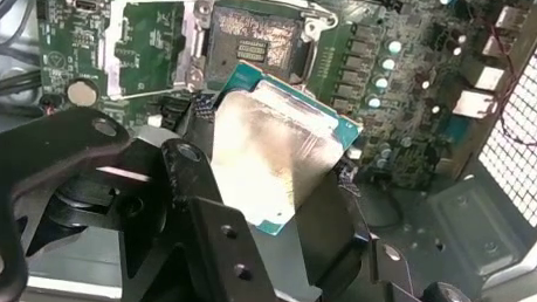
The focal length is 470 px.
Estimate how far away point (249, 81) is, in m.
0.135
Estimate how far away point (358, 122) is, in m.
0.341
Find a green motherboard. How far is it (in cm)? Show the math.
Pixel: (355, 1)
Opposite edges: (41, 46), (468, 46)
Size in pixels = 468 - 41 = 427 px
True size ~ 28.7 cm
Depth = focal length * true size / size in pixels = 470 * 28.7 / 427 = 31.6 cm
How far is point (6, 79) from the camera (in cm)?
33.7
